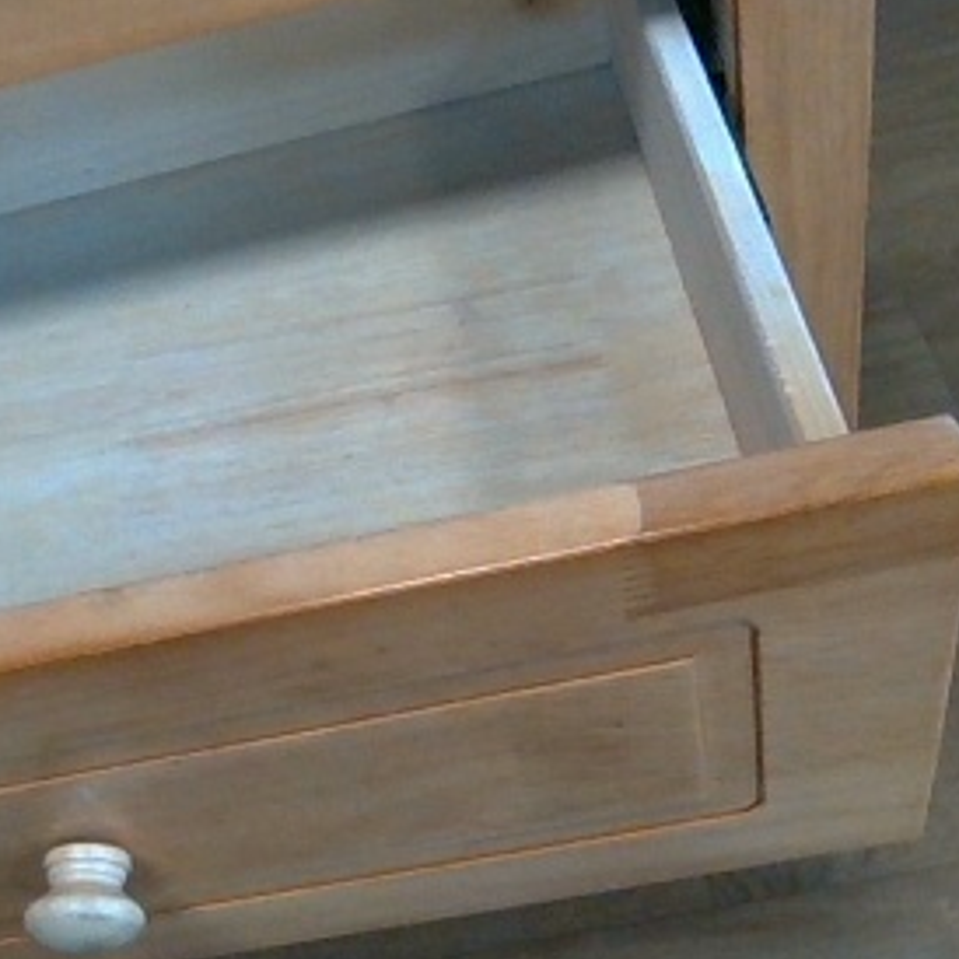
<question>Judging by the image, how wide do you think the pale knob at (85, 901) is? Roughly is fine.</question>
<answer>Somewhere near 0.02 m.</answer>
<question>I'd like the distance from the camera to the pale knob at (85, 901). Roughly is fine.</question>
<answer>Estimated at 0.28 m.</answer>
